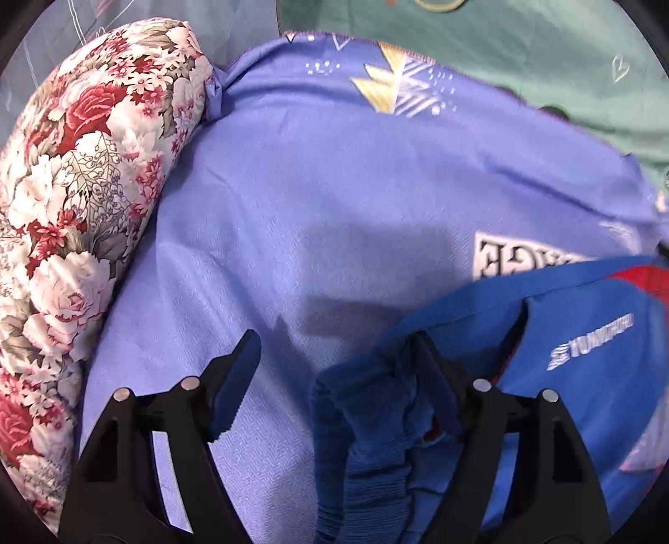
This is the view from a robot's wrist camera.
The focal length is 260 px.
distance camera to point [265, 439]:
121 millimeters.
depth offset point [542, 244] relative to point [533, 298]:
24 millimeters.
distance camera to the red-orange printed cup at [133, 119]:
No red-orange printed cup visible.
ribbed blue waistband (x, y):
[368, 419]
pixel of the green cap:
Green cap not visible.
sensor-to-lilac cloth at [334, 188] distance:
179 millimeters.
